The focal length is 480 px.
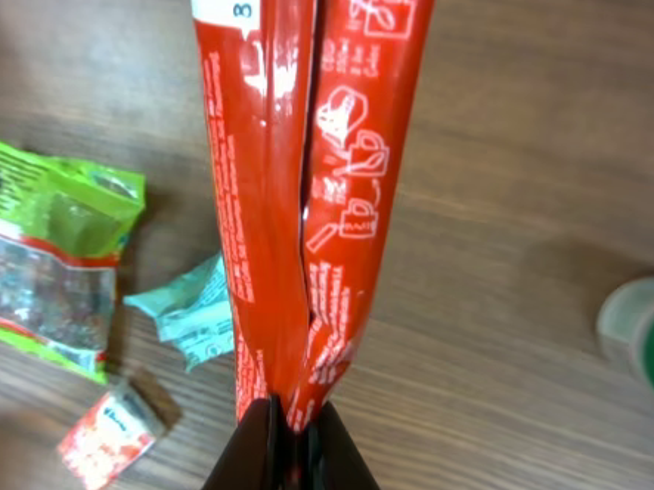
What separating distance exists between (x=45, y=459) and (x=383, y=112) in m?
0.455

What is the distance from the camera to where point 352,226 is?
7.2 centimetres

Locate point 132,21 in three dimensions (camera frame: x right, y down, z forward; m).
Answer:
(-0.148, -0.170, 0.353)

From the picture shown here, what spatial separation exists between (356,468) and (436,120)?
0.291 meters

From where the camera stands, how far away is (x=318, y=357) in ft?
0.270

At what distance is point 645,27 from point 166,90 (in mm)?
319

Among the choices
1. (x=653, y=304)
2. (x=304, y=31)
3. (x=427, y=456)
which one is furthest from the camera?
(x=427, y=456)

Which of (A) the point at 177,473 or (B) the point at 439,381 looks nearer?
(B) the point at 439,381

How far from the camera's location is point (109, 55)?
0.357 metres

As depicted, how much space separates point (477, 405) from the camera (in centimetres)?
33.2

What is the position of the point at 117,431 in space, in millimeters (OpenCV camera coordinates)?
(-155, 138, 342)

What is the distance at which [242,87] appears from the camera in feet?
0.228

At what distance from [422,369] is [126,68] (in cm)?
31.3

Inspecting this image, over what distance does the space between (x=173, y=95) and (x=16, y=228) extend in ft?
0.506

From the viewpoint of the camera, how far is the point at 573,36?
310mm

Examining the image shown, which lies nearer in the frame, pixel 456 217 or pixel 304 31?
pixel 304 31

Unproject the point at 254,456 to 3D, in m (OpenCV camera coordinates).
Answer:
(-0.010, 0.030, 0.067)

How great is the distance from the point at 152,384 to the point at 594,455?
0.316 metres

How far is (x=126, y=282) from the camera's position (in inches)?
14.44

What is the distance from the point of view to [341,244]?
0.074 m

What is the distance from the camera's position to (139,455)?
13.73 inches

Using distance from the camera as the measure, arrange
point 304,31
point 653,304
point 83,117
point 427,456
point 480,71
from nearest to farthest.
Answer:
point 304,31, point 653,304, point 480,71, point 427,456, point 83,117

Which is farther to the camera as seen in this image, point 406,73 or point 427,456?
point 427,456
